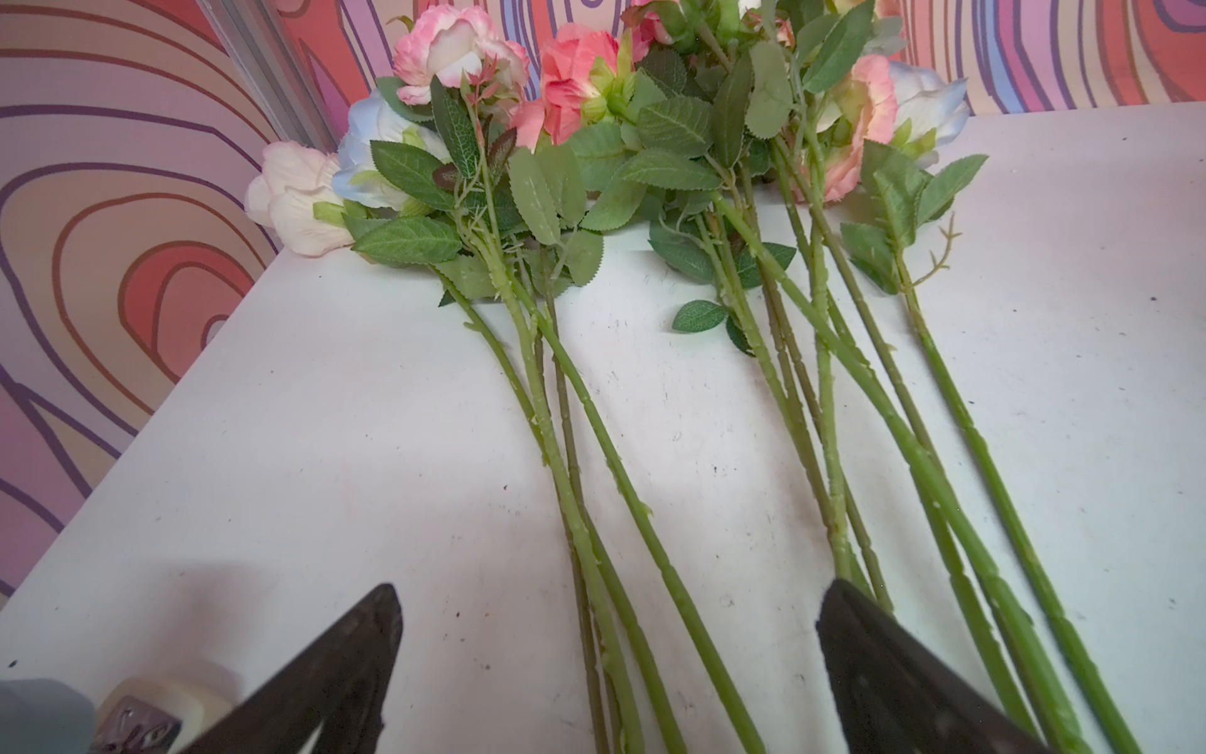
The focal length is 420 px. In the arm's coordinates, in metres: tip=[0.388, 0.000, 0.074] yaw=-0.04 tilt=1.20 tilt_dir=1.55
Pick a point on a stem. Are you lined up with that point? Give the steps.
Stem: pixel (743, 724)
Going straight down, the gripper lands at: (614, 654)
Gap right in the image ~ 0.039 m
Gap up in the image ~ -0.015 m
Image right, in the arm's axes = (cos(yaw), sin(yaw)) = (cos(-0.04), sin(-0.04)) = (0.999, -0.040)
Image up, in the arm's axes = (-sin(yaw), cos(yaw)) = (0.040, 0.999)
Move = gap right * image right + gap up * image up = 0.039 * (0.999, -0.040) + (-0.015) * (0.040, 0.999) = (0.038, -0.017) m
Target = tip + move = (0.388, 0.000) + (0.038, -0.017) = (0.426, -0.017) m
Length of the move = sqrt(0.038**2 + (-0.017)**2) = 0.042 m
Lined up (within 0.02 m)? 0.042 >= 0.02, so no
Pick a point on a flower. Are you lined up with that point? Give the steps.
Flower: pixel (291, 186)
Going straight down, the gripper lands at: (614, 654)
Gap right in the image ~ -0.187 m
Gap up in the image ~ 0.220 m
Image right, in the arm's axes = (cos(yaw), sin(yaw)) = (cos(-0.04), sin(-0.04)) = (0.999, -0.040)
Image up, in the arm's axes = (-sin(yaw), cos(yaw)) = (0.040, 0.999)
Move = gap right * image right + gap up * image up = -0.187 * (0.999, -0.040) + 0.220 * (0.040, 0.999) = (-0.178, 0.227) m
Target = tip + move = (0.388, 0.000) + (-0.178, 0.227) = (0.210, 0.227) m
Length of the move = sqrt((-0.178)**2 + 0.227**2) = 0.288 m
Lined up (within 0.02 m)? 0.288 >= 0.02, so no
